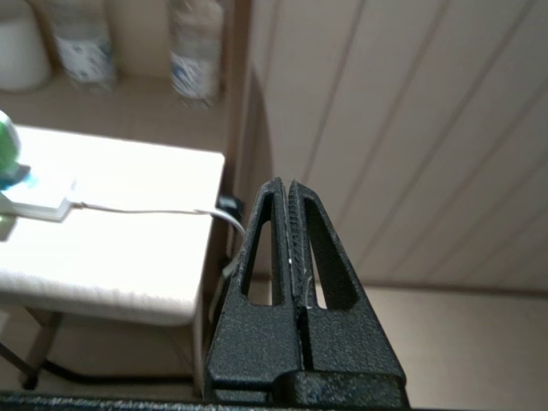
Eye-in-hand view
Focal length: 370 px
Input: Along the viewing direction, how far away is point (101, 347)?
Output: 972 mm
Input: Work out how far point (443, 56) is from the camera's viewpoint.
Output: 574 mm
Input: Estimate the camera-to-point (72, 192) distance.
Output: 383 mm
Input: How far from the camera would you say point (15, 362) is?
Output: 818 mm
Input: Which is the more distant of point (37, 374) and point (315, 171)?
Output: point (37, 374)
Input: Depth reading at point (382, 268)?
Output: 1077 mm
